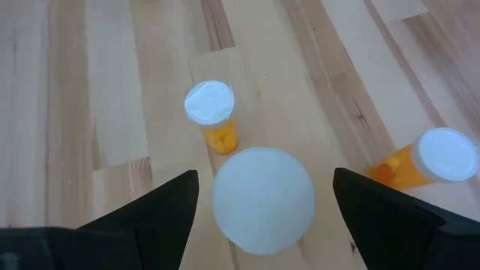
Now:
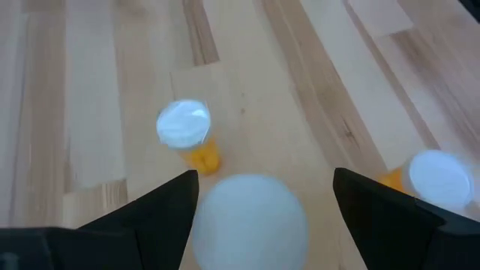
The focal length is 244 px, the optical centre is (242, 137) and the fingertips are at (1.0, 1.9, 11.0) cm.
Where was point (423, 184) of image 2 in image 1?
[432, 159]
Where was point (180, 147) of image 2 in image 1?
[204, 124]
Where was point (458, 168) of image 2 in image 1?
[465, 143]
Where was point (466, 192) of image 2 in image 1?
[472, 165]
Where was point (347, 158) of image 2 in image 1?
[358, 139]
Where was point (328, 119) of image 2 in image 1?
[340, 103]
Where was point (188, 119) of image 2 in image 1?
[213, 98]
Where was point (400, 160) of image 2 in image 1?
[410, 141]
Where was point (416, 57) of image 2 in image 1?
[429, 42]
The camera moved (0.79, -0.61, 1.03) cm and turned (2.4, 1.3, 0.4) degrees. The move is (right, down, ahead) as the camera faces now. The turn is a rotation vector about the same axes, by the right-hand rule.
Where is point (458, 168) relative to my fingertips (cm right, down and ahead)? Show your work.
Match in image 1: (465, 143)
Lens distortion: small
Corrected for the turn = (465, 143) rotated by (-2.4, -1.3, -0.4) degrees = (455, 152)
Disparity in y = 152 - 168 = -16 px
Pixels from centre = 152 - 137 = 15 px
Depth = (focal length × move down - pixels from centre × move ahead) / disparity = (244 × (-0.61) - 15 × 1.03) / (-16) = (-148.84 - 15.45) / (-16) = -164.29 / (-16) = 10.3 cm
Right of the camera ≈ 9.3 cm
Down from the camera ≈ 1.3 cm
From the fingertips = (right, down, depth) - fingertips = (9.3, 1.3, 10.3) - (1.0, 1.9, 11.0) = (8.3, -0.6, -0.7) cm
Between the fingers? no
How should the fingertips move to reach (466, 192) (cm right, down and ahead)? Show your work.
Match in image 1: (472, 165)
Lens distortion: small
Corrected for the turn = (472, 165) rotated by (-2.4, -1.3, -0.4) degrees = (463, 173)
Disparity in y = 173 - 192 = -19 px
Pixels from centre = 173 - 137 = 36 px
Depth = (focal length × move down - pixels from centre × move ahead) / disparity = (244 × (-0.61) - 36 × 1.03) / (-19) = (-148.84 - 37.08) / (-19) = -185.92 / (-19) = 9.8 cm
Right of the camera = (x - centre x) × depth / focal length = (466 - 242) × 9.8 / 244 = 9.0 cm
Down from the camera = (y - centre y) × depth / focal length = (192 - 137) × 9.8 / 244 = 2.2 cm
From the fingertips = (right, down, depth) - fingertips = (9.0, 2.2, 9.8) - (1.0, 1.9, 11.0) = (8.0, 0.3, -1.2) cm
Between the fingers? no
